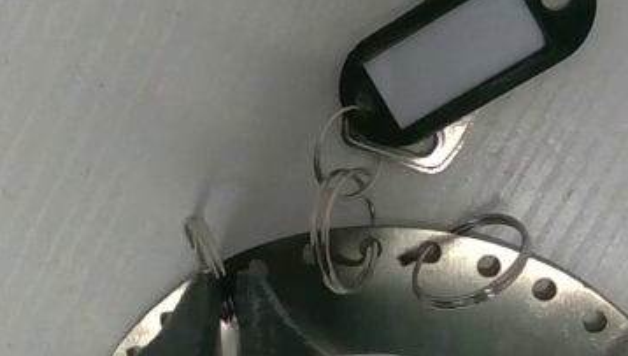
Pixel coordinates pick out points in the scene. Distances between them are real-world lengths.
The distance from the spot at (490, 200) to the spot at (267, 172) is 4.6 cm.
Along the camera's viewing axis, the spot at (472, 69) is 15.1 cm out.
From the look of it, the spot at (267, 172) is 15.9 cm from the camera.
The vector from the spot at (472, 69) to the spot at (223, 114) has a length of 5.0 cm.
